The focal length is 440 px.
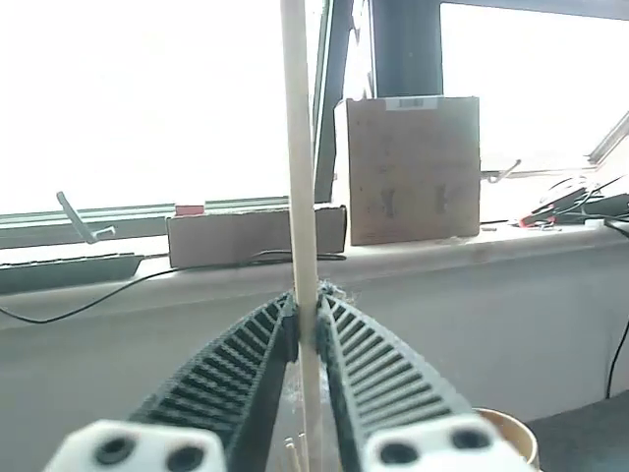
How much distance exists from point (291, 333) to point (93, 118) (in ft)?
2.26

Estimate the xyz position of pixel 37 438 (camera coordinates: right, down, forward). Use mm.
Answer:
(-259, 191, 415)

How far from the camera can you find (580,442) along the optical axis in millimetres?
573

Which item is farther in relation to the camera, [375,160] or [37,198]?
[37,198]

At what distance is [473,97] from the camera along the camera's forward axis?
562 mm

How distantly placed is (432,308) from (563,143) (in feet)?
2.42

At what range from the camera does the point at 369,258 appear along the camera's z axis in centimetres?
49.2

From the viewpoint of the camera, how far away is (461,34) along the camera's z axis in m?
0.89

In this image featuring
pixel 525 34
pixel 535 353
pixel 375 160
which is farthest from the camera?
pixel 525 34

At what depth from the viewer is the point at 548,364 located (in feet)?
2.05

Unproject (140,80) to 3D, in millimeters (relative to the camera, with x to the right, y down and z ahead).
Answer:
(-275, -244, 704)

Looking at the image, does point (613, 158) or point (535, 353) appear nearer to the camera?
point (535, 353)

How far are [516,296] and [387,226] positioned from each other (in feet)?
0.67

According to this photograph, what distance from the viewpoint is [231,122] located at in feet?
2.49

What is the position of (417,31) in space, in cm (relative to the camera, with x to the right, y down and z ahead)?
(17.2, -33.8, 74.3)

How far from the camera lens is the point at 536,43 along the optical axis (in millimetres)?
958

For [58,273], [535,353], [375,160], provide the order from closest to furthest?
[58,273]
[375,160]
[535,353]

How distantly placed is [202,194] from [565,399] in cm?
65.1

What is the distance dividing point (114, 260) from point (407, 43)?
1.915 ft

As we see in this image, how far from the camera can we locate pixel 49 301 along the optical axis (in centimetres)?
37.5

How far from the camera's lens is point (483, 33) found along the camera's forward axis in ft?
2.98

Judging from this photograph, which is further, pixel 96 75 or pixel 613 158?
pixel 613 158

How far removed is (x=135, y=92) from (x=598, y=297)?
76.4 centimetres
